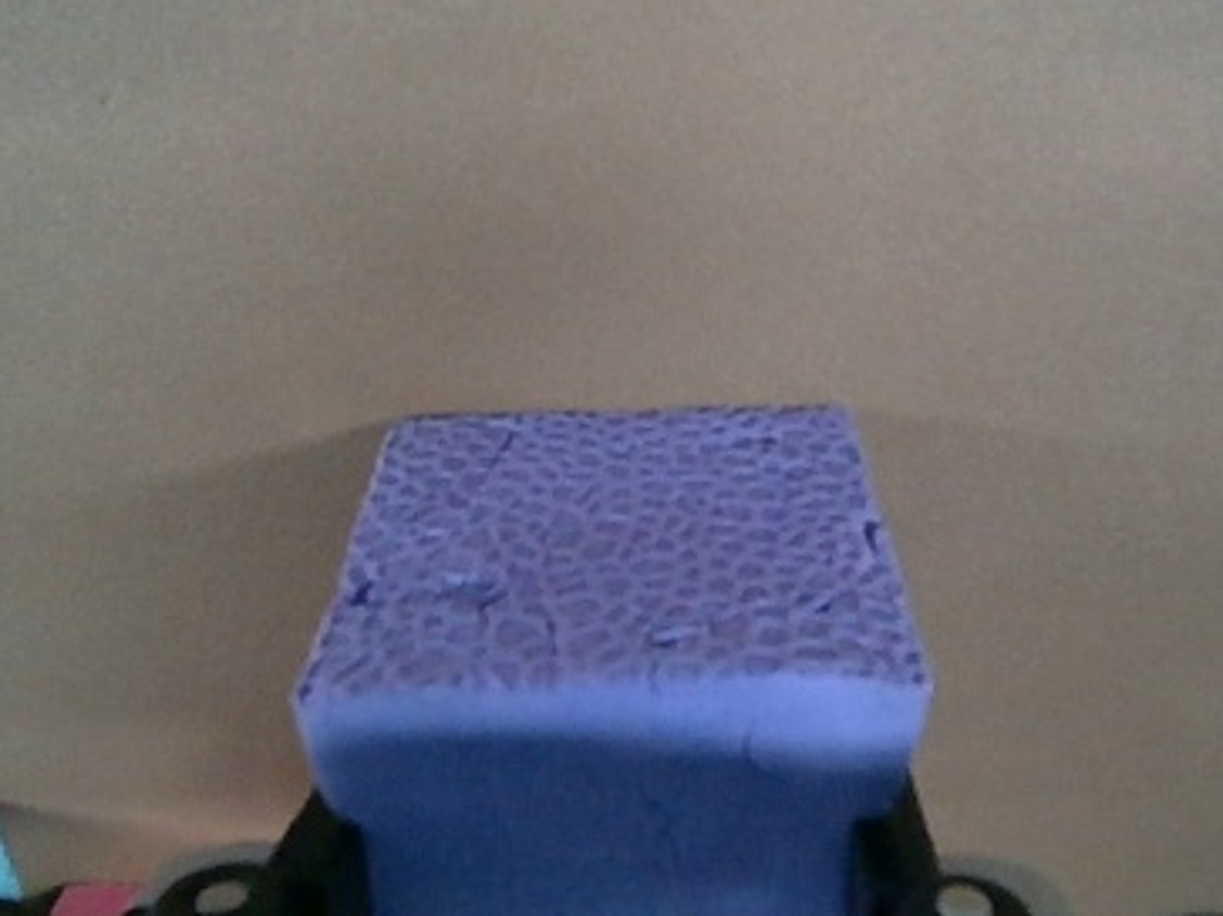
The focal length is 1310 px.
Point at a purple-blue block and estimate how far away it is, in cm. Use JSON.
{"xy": [618, 675], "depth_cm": 12.5}
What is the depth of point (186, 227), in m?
0.161
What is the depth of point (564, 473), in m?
0.160
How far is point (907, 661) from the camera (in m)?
0.127
